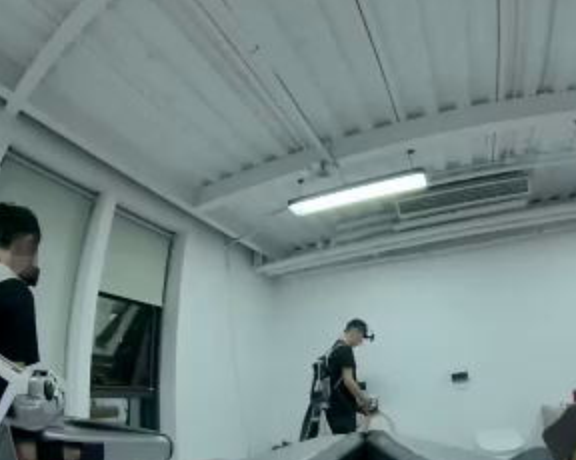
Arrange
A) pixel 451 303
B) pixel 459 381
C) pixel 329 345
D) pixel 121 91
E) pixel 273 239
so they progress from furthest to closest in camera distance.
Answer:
pixel 273 239 > pixel 329 345 > pixel 451 303 > pixel 459 381 > pixel 121 91

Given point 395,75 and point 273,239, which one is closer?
point 395,75

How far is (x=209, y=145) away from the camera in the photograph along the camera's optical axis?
2.50 m

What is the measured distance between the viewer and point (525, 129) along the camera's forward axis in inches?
75.15

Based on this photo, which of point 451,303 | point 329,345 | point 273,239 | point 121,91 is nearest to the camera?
point 121,91

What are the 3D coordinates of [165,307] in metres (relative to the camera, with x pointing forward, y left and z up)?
(2.795, 1.164, -0.675)

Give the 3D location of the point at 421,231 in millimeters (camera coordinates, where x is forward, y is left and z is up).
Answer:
(2837, -1310, 21)

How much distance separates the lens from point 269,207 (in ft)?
10.50

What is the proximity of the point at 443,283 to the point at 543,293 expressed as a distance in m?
1.08

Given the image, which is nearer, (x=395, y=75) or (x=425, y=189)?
(x=395, y=75)

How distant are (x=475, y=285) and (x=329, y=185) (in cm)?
182.9

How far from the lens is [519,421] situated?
1.89 m

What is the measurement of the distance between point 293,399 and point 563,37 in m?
4.10

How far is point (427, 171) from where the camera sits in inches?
99.83

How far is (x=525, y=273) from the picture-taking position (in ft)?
8.10

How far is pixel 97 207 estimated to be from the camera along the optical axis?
2.40 meters

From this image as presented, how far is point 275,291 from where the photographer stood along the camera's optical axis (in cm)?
402.2

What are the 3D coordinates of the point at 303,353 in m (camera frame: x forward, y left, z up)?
(3.427, -0.135, -1.449)

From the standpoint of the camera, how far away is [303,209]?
102.60 inches

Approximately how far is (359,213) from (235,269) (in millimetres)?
1522

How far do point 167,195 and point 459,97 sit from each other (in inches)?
94.98

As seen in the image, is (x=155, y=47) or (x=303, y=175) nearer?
(x=155, y=47)

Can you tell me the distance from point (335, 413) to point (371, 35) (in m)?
2.66
